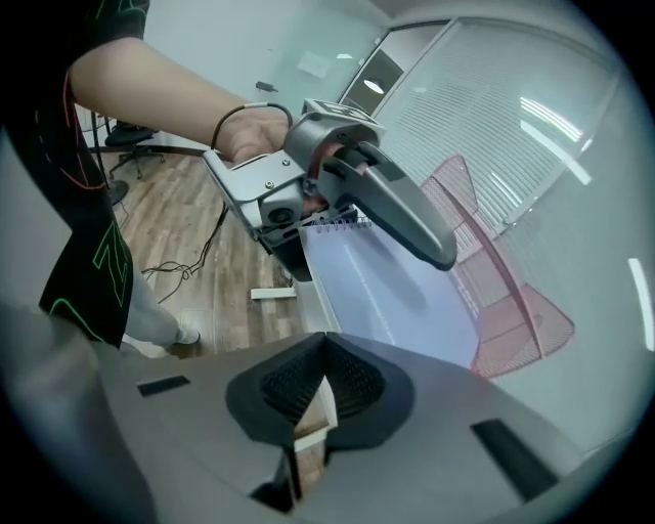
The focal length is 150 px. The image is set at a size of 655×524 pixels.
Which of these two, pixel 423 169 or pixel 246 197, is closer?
pixel 246 197

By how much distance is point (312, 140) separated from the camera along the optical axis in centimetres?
9.4

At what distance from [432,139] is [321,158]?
0.898m

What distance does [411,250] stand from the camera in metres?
0.103

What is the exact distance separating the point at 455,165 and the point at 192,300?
123.6 centimetres

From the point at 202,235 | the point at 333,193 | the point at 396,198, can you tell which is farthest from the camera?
the point at 202,235

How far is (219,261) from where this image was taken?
3.177ft

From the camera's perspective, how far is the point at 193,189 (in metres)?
1.160

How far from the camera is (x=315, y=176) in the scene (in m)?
0.112

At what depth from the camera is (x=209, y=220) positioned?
1.080m

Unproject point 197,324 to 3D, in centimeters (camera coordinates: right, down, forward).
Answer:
(-77.1, 40.0, 71.1)

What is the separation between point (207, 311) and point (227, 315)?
0.132 m

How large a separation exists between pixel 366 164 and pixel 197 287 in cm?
115.1

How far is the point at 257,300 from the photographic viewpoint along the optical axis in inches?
37.71

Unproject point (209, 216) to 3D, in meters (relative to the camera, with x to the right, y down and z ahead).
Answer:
(-0.996, -0.348, 1.098)

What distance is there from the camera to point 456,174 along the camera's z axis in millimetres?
150

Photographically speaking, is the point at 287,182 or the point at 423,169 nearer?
the point at 287,182
